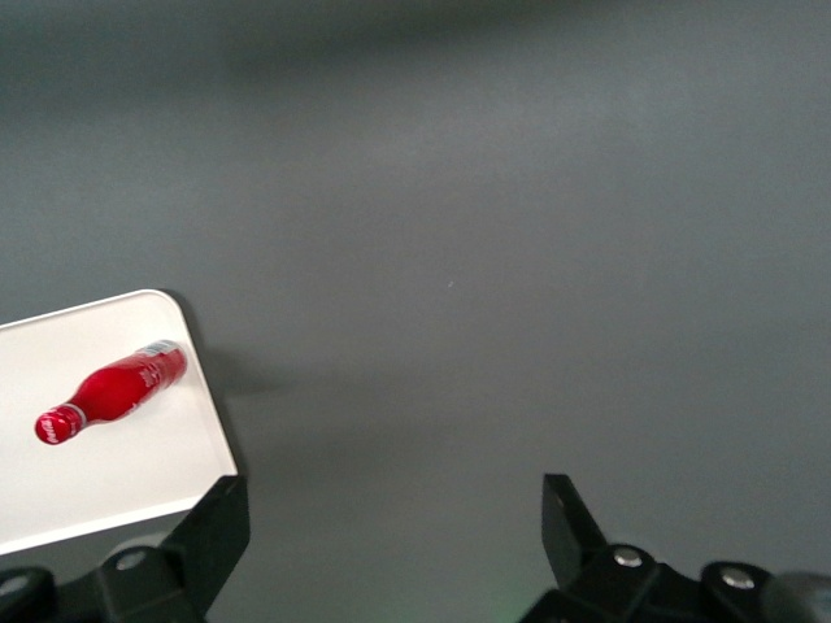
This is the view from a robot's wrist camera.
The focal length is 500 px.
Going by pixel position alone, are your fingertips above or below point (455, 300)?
Below.

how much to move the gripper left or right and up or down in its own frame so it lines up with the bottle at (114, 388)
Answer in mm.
274 mm left; 56 mm down.

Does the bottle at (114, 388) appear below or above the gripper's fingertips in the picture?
Above.

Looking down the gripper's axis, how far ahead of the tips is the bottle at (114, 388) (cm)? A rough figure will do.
30 cm.

